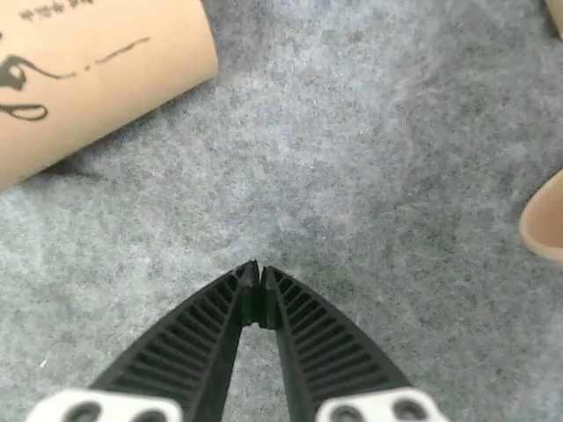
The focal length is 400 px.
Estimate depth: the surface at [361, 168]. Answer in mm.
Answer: about 142 mm
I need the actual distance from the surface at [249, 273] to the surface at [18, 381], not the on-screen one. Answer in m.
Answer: about 0.092 m
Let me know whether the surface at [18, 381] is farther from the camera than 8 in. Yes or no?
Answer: no
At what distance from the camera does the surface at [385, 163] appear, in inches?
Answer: about 5.6 in
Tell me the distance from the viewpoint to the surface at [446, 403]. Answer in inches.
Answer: about 5.2 in
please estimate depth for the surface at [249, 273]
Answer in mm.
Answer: about 123 mm
